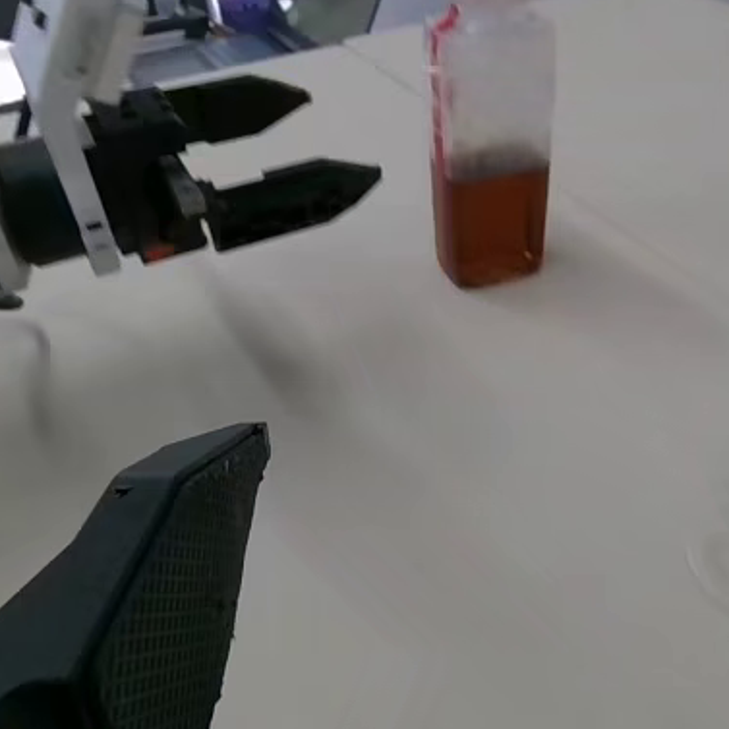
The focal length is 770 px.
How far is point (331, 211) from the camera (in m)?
0.311
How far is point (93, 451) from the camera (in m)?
0.322
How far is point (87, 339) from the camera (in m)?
0.380
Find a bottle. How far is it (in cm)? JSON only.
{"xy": [488, 47], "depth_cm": 31.4}
